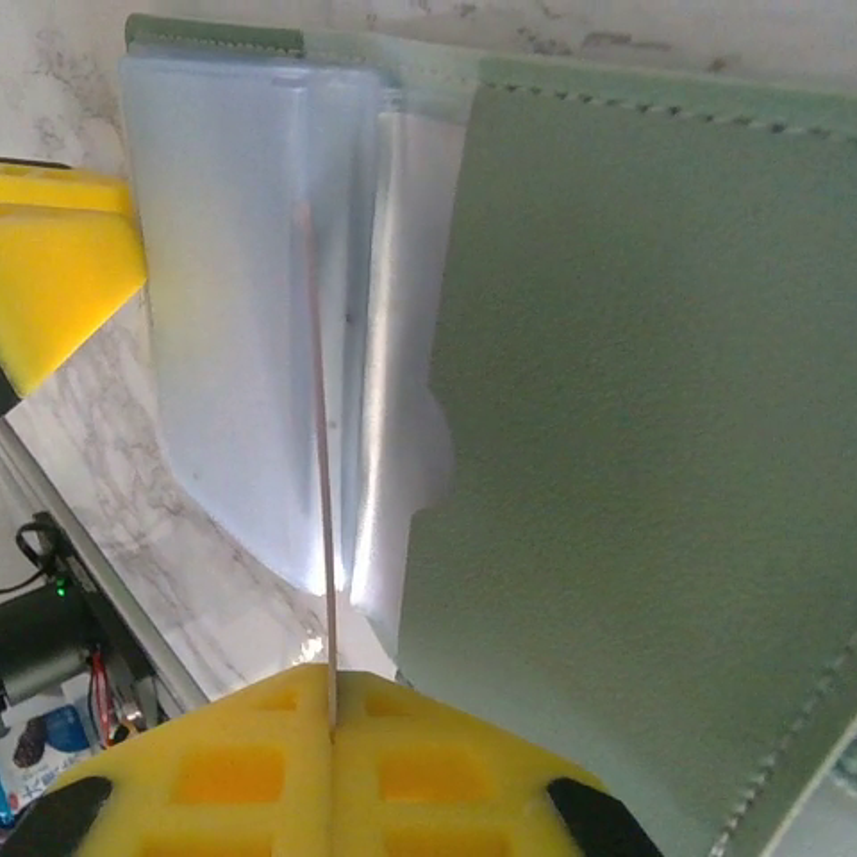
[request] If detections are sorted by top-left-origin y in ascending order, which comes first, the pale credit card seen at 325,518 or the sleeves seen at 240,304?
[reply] the sleeves
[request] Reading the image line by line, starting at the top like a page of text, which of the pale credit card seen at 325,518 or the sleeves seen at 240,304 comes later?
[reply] the pale credit card
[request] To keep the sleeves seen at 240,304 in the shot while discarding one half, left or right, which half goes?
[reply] right
